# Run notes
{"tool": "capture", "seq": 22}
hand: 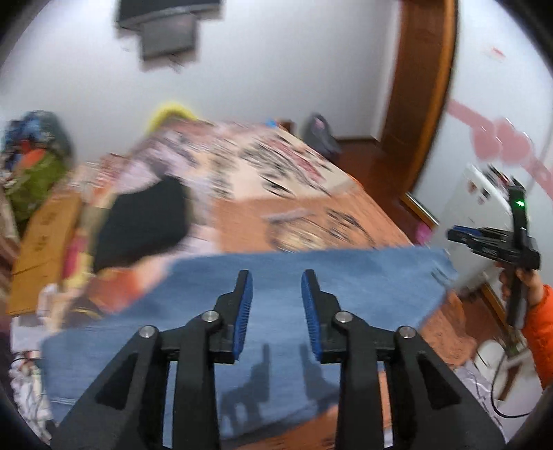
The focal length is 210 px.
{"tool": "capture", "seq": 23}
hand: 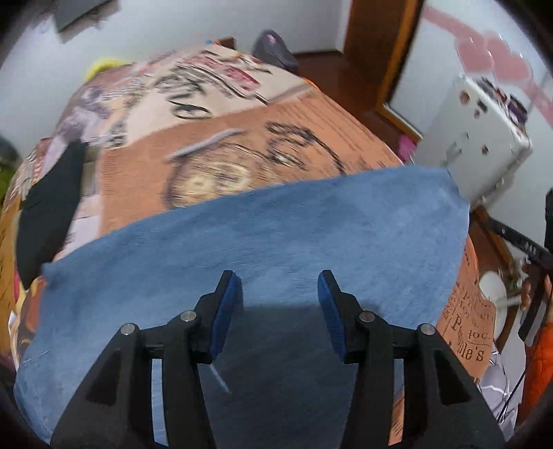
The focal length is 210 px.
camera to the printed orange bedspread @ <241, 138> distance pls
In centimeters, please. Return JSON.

{"value_cm": 27.6}

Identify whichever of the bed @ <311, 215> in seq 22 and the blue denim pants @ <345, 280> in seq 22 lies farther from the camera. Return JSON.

{"value": "bed"}

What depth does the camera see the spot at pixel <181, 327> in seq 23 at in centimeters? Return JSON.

{"value_cm": 6.5}

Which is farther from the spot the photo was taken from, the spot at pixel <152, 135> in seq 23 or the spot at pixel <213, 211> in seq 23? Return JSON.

{"value": "spot at pixel <152, 135> in seq 23"}

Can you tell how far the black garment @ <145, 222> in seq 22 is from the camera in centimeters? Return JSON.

{"value_cm": 37.7}

